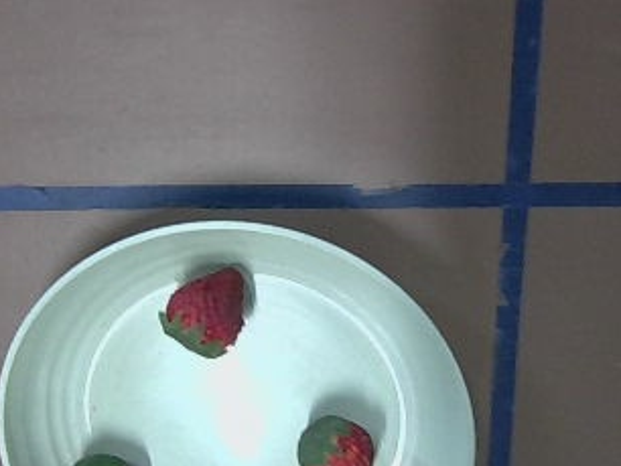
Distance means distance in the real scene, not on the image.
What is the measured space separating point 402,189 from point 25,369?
0.554ft

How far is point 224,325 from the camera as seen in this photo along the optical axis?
14.27 inches

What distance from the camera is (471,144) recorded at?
14.19 inches

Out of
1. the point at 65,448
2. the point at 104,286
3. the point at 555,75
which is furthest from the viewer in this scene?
the point at 65,448

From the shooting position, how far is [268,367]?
1.287 ft

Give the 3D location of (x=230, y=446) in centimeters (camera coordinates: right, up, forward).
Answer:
(-3.5, -9.2, 40.6)

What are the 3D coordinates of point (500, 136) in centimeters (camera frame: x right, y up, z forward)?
(7.2, 3.6, 35.8)

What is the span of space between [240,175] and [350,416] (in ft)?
0.36

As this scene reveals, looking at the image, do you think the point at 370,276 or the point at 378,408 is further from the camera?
the point at 378,408

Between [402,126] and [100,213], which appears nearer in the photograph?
[402,126]

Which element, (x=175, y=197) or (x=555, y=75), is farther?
(x=175, y=197)

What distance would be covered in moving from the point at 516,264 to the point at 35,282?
19.6 centimetres

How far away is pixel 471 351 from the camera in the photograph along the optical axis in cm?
38.7

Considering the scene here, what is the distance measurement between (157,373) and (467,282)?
13.5 cm

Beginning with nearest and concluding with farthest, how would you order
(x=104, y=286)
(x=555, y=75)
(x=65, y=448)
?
1. (x=555, y=75)
2. (x=104, y=286)
3. (x=65, y=448)

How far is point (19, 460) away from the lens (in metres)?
0.40

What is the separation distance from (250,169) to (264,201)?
0.045 ft

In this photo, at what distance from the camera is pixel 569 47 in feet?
1.14

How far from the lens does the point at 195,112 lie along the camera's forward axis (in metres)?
0.37

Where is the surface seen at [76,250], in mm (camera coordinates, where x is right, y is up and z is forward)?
(-95, -7, 390)

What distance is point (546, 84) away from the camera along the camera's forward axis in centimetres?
35.1

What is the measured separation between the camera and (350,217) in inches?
14.72
